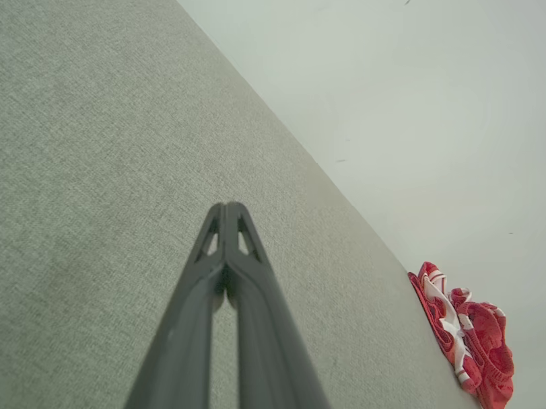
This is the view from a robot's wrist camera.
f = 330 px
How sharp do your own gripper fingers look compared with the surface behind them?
The gripper fingers look blurry, while the surface behind them is in better focus.
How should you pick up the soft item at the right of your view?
Pinch a raised fold and lift gently
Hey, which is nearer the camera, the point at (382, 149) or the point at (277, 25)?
The point at (277, 25).
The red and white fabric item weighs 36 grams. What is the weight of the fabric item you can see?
The fabric item weighs 36 grams.
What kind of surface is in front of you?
A plain, speckled grey-green surface
